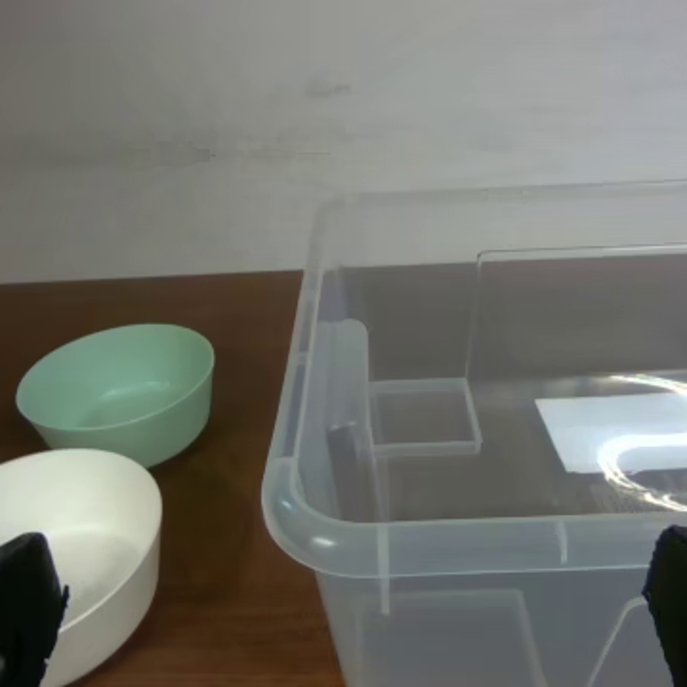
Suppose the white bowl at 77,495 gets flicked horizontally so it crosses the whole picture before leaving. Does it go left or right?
Right.

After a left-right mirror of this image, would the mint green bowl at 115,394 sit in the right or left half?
Right.

